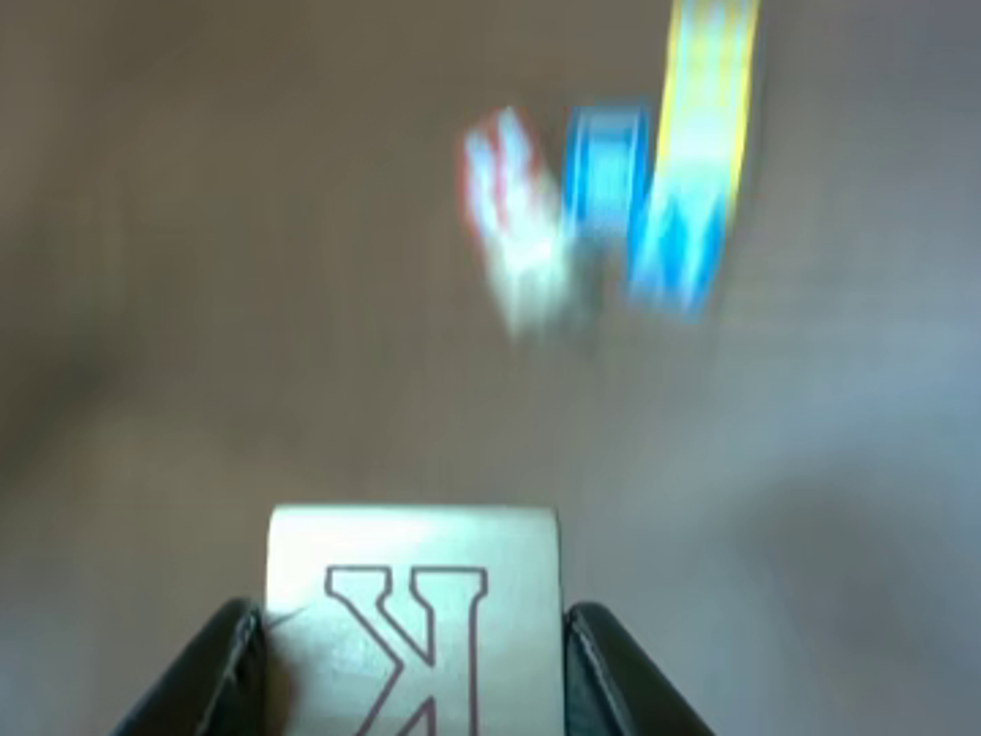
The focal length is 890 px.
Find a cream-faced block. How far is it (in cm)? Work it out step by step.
Pixel: (415, 688)
Edges: (271, 663), (559, 663)
Size in the image = 559 − 271 = 288 px
True size ≈ 2.8 cm
Depth = focal length × true size / size in the image = 890 × 2.8 / 288 = 8.7 cm
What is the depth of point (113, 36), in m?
0.522
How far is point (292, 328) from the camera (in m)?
0.416
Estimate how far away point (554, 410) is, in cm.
34.9
